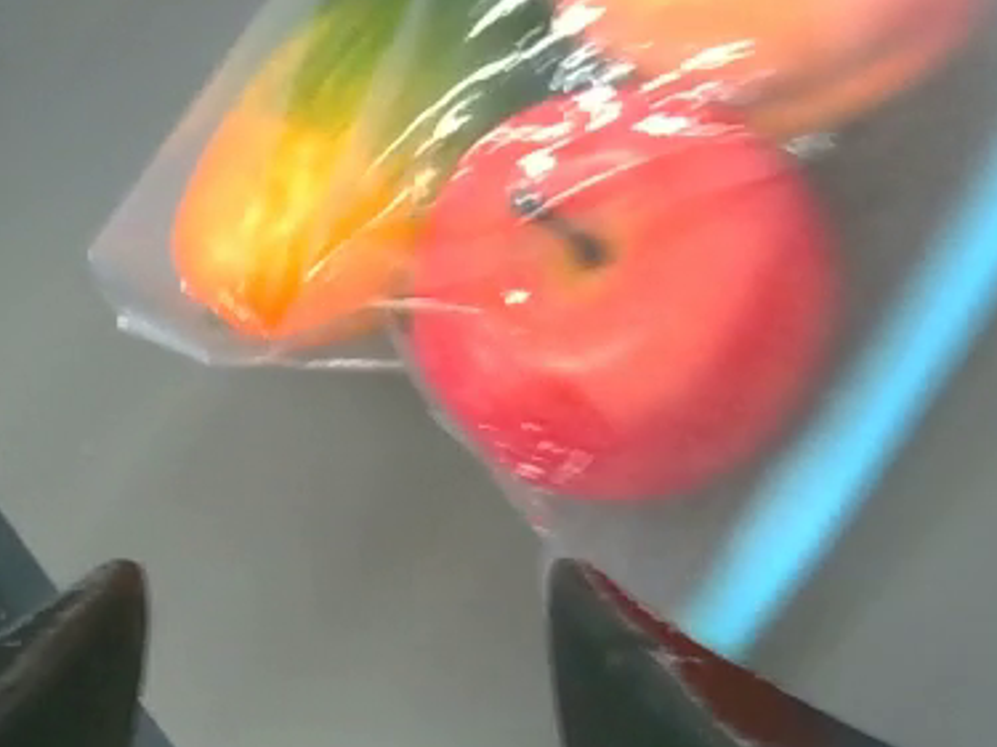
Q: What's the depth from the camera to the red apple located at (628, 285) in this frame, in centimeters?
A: I'd estimate 18.5 centimeters.
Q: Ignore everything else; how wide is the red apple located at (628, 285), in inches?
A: Best guess: 3.1 inches.
